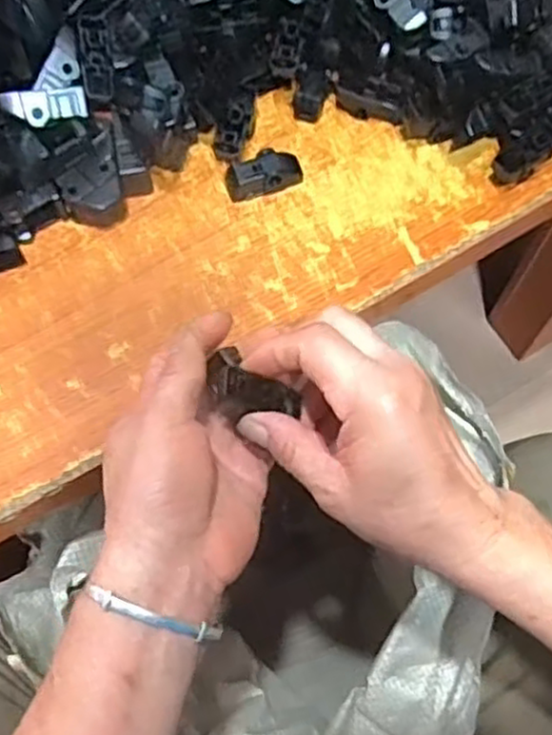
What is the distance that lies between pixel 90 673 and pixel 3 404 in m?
0.185

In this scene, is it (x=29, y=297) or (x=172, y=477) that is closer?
(x=172, y=477)

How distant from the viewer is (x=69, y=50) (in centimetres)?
46.4

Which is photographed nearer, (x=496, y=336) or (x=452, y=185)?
(x=452, y=185)

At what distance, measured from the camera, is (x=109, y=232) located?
18.22 inches

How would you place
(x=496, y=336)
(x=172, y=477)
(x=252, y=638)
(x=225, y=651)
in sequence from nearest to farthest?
(x=172, y=477)
(x=225, y=651)
(x=252, y=638)
(x=496, y=336)

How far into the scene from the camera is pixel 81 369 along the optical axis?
0.425 meters

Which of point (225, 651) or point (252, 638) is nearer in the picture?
point (225, 651)

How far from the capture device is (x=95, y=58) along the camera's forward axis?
1.560ft

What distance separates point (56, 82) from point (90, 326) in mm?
144

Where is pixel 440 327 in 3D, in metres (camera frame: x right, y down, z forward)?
(0.238, -0.053, 1.076)

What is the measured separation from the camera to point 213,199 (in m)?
0.474

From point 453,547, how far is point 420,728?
0.232 meters

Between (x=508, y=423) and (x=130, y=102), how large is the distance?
2.502 feet

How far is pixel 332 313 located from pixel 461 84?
0.206 m

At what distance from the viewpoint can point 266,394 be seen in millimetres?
352

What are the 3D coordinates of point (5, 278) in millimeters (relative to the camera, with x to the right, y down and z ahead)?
(-160, -50, 450)

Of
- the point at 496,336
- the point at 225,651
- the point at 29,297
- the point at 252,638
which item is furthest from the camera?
the point at 496,336

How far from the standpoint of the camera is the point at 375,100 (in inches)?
18.93

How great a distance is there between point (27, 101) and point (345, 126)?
0.191 meters

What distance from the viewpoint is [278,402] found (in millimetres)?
354

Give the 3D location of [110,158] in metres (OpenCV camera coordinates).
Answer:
(-0.097, -0.120, 0.460)

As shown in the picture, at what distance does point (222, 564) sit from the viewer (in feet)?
1.032
